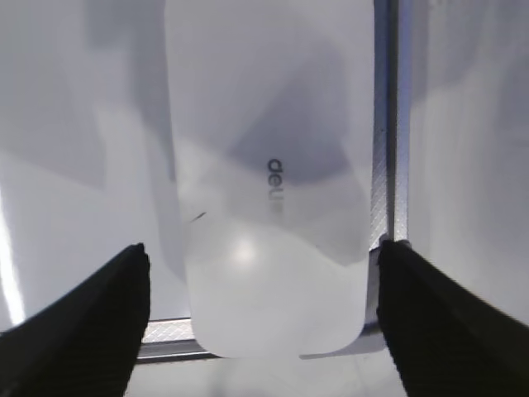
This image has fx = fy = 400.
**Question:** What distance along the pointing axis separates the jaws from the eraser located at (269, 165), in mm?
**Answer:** around 15 millimetres

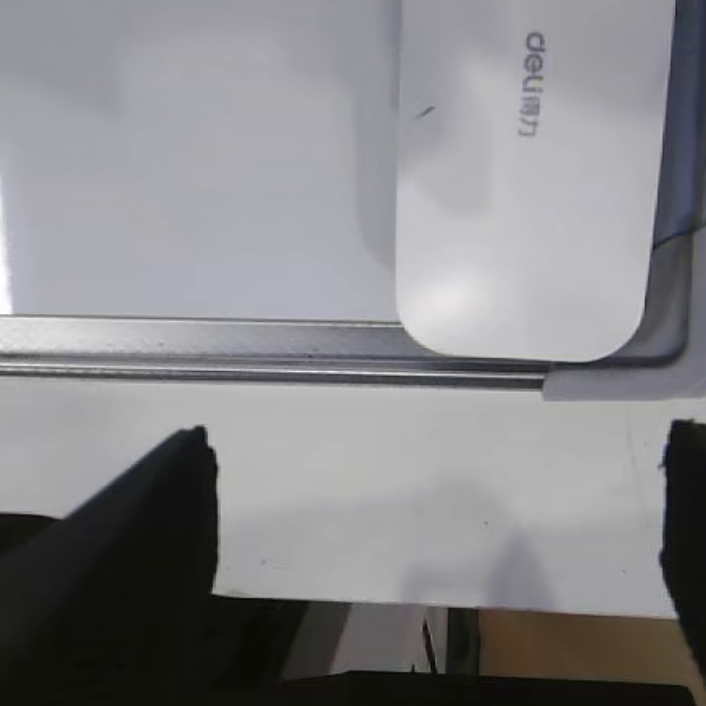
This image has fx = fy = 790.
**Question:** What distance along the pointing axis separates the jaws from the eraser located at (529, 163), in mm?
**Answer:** around 81 millimetres

